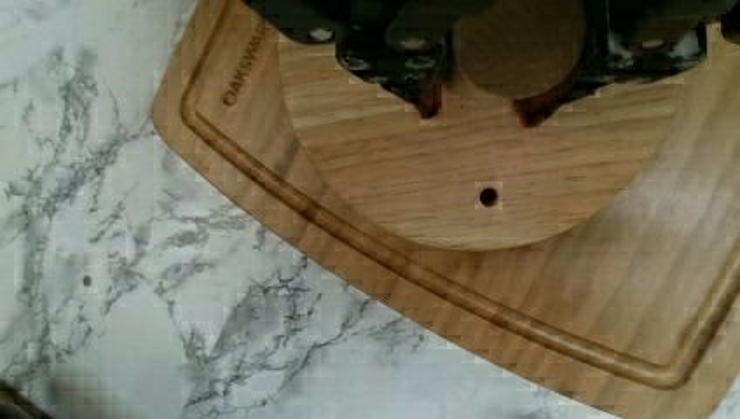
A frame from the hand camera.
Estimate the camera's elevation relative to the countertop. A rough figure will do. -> 26 cm
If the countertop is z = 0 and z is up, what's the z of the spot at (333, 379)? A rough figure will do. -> 0 cm
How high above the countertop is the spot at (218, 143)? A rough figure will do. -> 2 cm
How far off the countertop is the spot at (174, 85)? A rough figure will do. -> 2 cm
